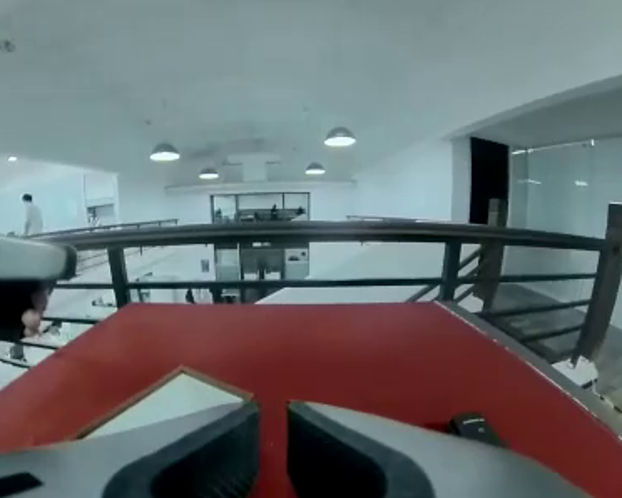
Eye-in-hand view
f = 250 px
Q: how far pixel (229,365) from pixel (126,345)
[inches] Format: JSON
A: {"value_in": 11.5}
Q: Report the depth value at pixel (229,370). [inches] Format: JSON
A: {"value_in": 17.8}
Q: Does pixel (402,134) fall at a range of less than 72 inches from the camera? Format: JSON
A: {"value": false}
